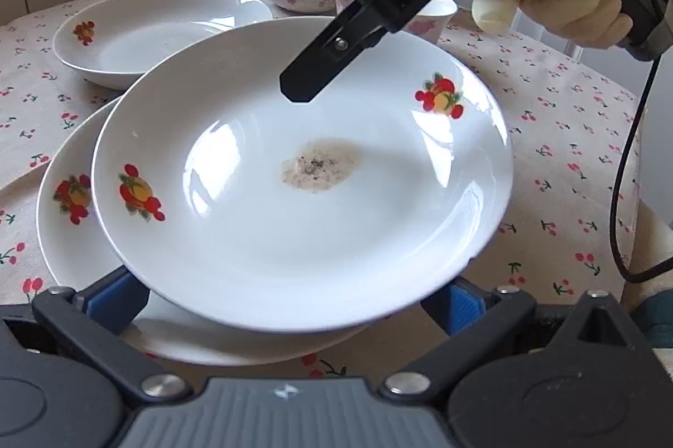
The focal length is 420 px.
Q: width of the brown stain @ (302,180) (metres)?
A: 0.033 metres
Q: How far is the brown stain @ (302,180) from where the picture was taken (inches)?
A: 7.1 inches
